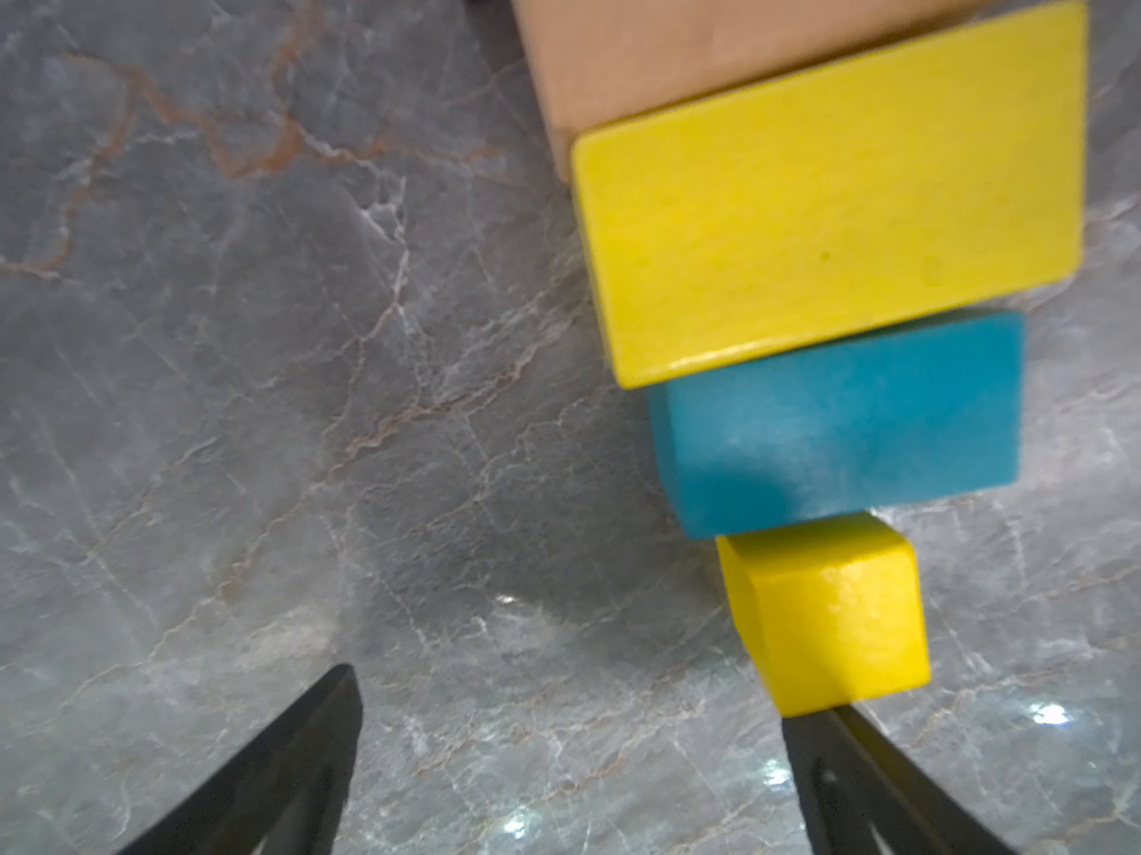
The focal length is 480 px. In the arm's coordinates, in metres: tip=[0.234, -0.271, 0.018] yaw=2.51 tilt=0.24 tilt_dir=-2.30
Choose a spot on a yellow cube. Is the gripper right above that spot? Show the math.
Yellow cube: pixel (855, 218)
Spot straight below the gripper: (564, 657)
Gap right in the image ≈ 0.035 m
Gap up in the image ≈ 0.080 m
Image right, in the arm's axes = (cos(yaw), sin(yaw)) = (cos(2.51), sin(2.51)) = (-0.807, 0.590)
Image up, in the arm's axes = (-sin(yaw), cos(yaw)) = (-0.590, -0.807)
Move = gap right × image right + gap up × image up = 0.035 × (-0.807, 0.590) + 0.080 × (-0.590, -0.807) = (-0.075, -0.044) m
New position = tip + move = (0.234, -0.271) + (-0.075, -0.044) = (0.159, -0.315) m
Distance to move = √((-0.075)² + (-0.044)²) = 0.087 m
Lined up (within 0.02 m)? 0.087 ≥ 0.02, so no
